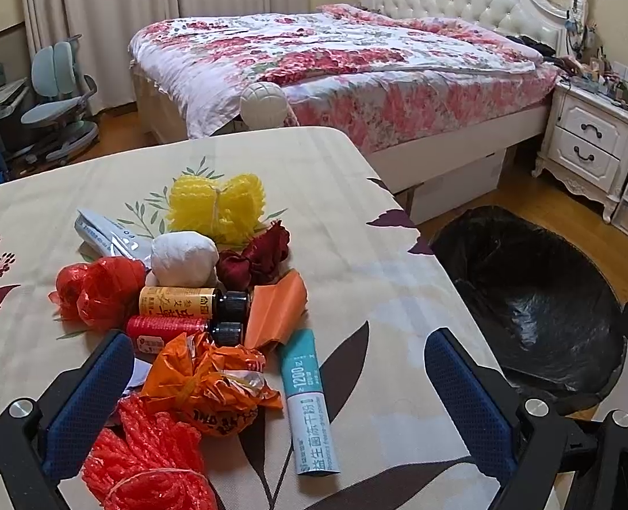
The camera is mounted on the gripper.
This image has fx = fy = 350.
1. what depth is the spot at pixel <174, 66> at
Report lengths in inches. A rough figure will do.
37 inches
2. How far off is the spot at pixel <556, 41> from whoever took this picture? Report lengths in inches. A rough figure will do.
56 inches
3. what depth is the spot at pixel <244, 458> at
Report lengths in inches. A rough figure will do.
6 inches
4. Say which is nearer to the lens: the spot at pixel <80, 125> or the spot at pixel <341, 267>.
the spot at pixel <341, 267>
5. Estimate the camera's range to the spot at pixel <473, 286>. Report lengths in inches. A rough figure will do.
17 inches
